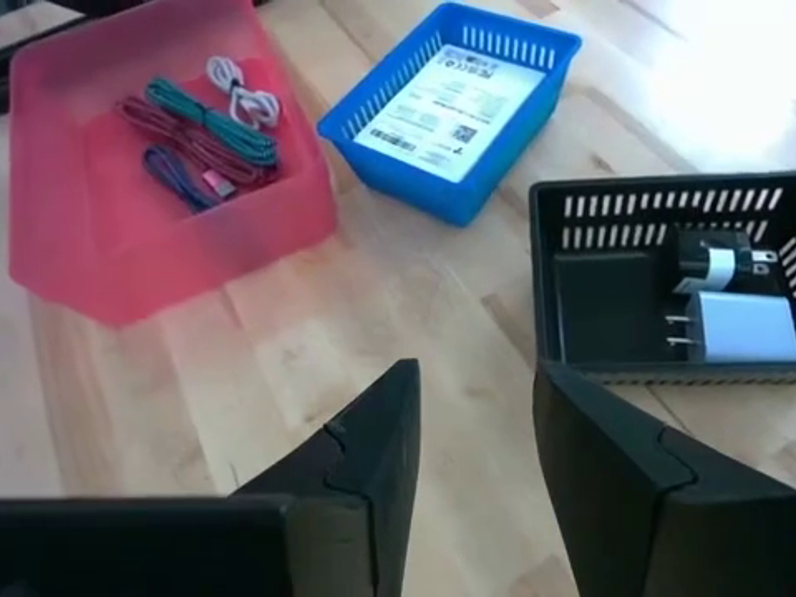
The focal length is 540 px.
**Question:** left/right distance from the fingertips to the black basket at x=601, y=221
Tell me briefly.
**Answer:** I'd say 83 mm right.

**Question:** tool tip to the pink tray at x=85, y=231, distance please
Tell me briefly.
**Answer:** 385 mm in a straight line.

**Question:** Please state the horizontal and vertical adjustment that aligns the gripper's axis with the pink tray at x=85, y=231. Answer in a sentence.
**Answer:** It's 262 mm left and 37 mm down in the gripper's frame.

